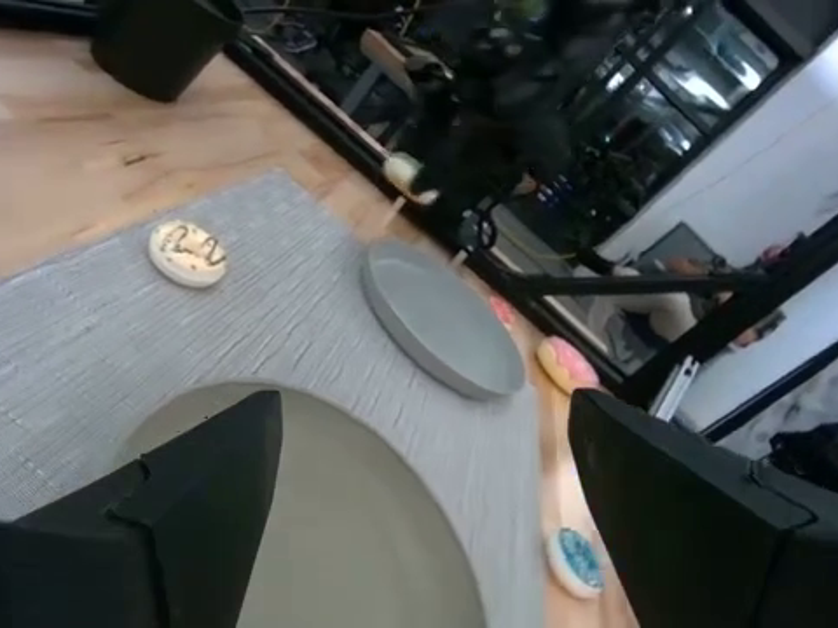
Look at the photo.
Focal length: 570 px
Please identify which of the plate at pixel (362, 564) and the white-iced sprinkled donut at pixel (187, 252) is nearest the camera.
the plate
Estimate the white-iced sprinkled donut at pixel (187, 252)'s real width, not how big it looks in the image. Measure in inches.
about 1.9 inches
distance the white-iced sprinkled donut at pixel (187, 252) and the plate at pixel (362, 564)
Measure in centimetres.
about 21.1 centimetres
